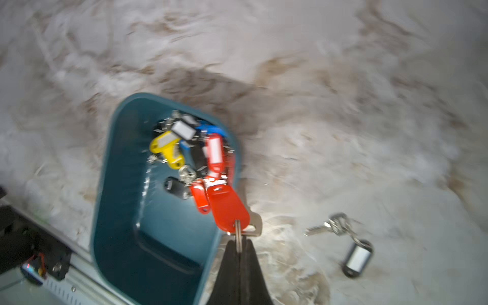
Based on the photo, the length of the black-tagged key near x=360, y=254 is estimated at 5 centimetres.
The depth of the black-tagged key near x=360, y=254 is 21 centimetres.
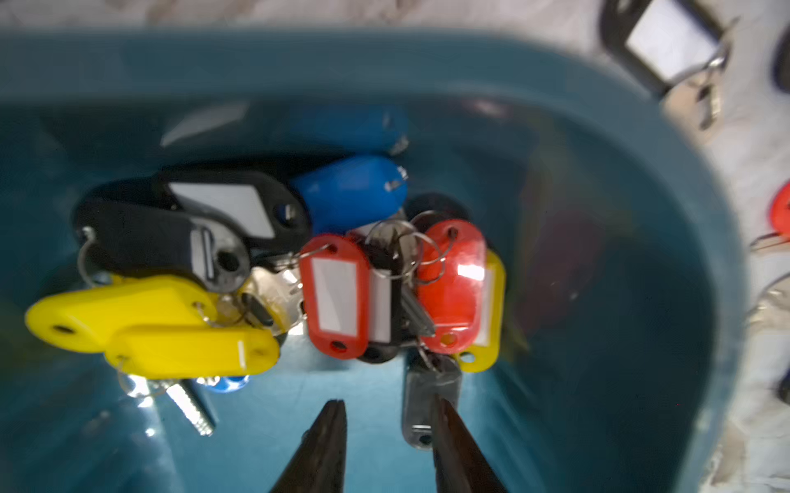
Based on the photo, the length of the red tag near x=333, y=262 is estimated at 4 centimetres.
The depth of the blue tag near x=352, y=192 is 7 centimetres.
